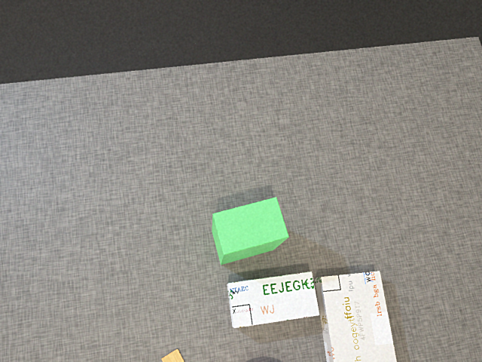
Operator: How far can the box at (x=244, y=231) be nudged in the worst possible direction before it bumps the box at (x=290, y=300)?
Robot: 28 mm
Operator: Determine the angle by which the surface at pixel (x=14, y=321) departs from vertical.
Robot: 90°
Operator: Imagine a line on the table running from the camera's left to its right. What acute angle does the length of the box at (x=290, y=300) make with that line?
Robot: 8°
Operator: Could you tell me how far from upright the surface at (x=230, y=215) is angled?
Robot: 90°
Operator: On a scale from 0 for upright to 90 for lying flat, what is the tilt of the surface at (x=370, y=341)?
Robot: 90°
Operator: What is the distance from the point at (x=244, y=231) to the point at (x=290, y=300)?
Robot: 130 mm
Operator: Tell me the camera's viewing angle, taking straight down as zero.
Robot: 17°
